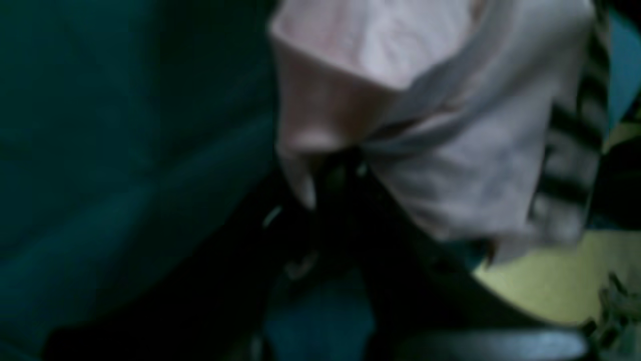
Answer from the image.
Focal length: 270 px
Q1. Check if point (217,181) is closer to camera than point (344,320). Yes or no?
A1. Yes.

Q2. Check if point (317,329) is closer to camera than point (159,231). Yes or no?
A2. No.

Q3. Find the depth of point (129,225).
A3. It's about 0.129 m away.

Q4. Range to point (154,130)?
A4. Roughly 0.130 m from the viewpoint.

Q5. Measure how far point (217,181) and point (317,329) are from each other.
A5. About 0.101 m.

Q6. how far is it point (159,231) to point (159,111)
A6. Somewhere around 0.058 m.

